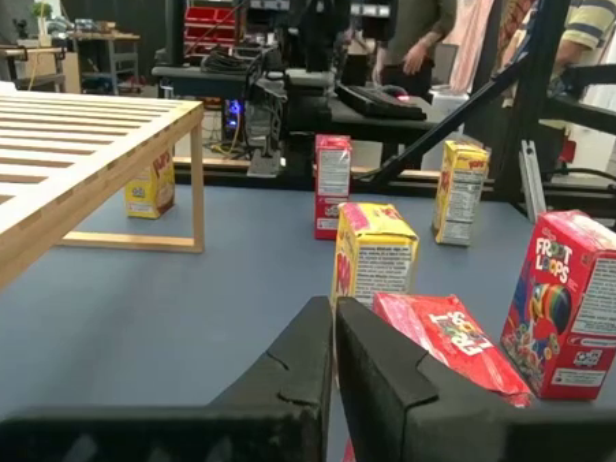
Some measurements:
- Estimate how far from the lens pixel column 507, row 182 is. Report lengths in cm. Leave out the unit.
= 76.2
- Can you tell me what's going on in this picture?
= A dark robot gripper is over a blue-grey surface with several red and yellow cereal boxes and a slatted wooden rack, while people and equipment are visible in the background.
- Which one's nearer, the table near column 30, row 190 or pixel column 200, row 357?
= table near column 30, row 190
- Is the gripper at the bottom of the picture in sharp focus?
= No, the dark gripper looks somewhat blurry, especially along the bottom edge.
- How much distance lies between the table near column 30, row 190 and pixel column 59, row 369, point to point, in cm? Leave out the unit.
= 19.6
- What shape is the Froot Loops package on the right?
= It is a rectangular box.
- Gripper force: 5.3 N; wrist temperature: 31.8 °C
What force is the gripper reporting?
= The gripper force reads 5.3 N.
